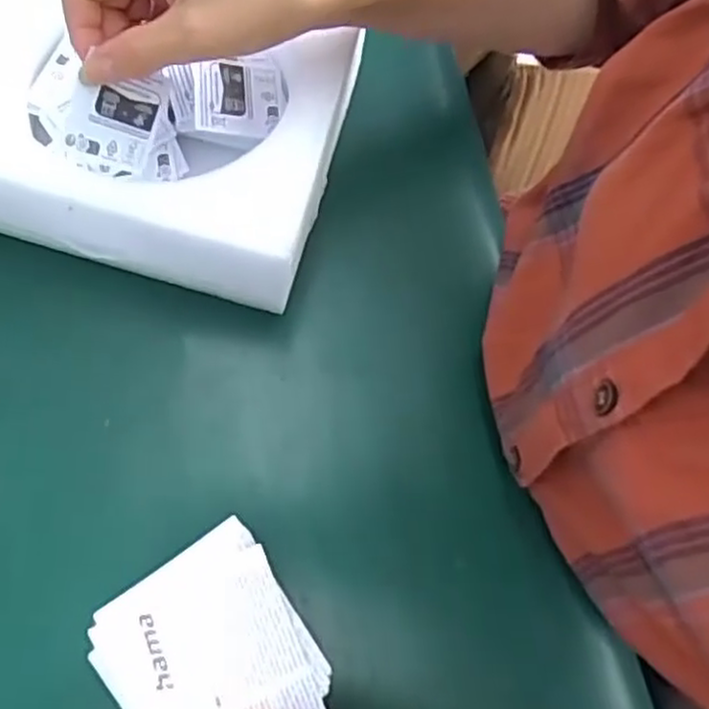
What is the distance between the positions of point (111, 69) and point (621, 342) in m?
0.243

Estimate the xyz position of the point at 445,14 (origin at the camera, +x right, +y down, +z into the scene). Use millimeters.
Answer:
(47, -174, 362)

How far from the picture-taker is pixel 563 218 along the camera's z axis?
1.134 ft

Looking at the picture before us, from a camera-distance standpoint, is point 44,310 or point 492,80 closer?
point 44,310

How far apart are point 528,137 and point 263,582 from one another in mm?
359

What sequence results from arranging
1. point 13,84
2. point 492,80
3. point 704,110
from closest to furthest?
point 704,110 → point 13,84 → point 492,80

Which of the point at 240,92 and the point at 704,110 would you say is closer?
the point at 704,110

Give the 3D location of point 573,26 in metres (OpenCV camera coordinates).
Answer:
(0.120, -0.182, 0.401)

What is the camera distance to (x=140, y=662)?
1.004ft

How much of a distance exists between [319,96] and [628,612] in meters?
0.269

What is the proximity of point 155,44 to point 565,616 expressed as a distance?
330mm

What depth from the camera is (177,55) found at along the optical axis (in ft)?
1.006

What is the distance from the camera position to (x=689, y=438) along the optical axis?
25.6 cm

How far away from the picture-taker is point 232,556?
334 mm

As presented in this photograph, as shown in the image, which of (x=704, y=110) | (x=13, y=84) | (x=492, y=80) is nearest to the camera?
(x=704, y=110)

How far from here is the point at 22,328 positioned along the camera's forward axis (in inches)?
15.04

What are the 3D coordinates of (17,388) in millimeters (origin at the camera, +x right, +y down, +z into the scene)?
(-181, 19, 375)

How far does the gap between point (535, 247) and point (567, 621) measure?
178mm

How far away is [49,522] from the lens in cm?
37.3

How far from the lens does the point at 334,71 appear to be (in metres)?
0.373

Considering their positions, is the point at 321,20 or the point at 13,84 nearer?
the point at 321,20

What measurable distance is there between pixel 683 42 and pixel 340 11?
14.3 centimetres

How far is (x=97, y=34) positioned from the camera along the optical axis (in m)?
0.312
